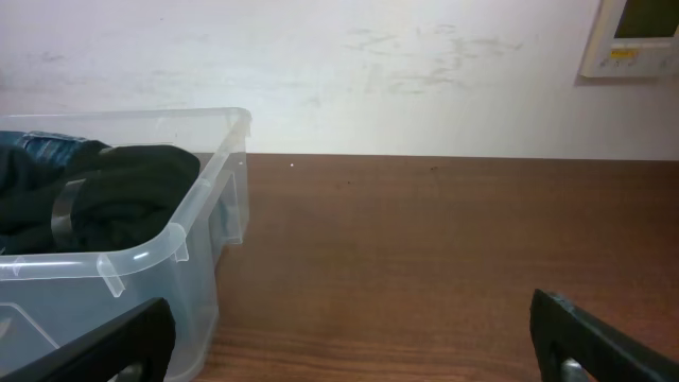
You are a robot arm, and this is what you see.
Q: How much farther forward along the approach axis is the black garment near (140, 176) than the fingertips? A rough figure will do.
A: In the pointing direction, the distance still to close between the jaws and the black garment near (140, 176) is 20 cm.
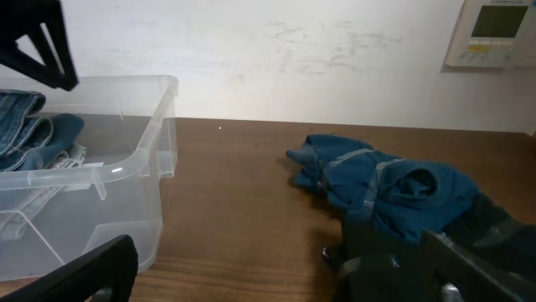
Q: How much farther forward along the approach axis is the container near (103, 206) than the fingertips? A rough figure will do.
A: In the pointing direction, the distance still to close between the jaws and the container near (103, 206) is 11 cm.
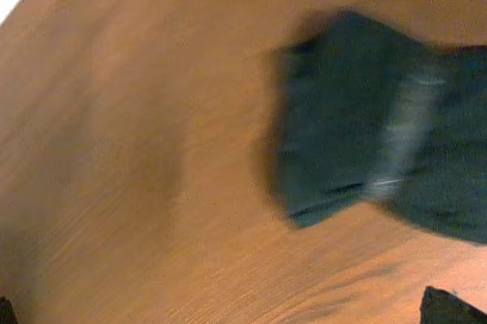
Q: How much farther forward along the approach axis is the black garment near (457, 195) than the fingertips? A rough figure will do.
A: In the pointing direction, the distance still to close between the jaws and the black garment near (457, 195) is 14 cm.
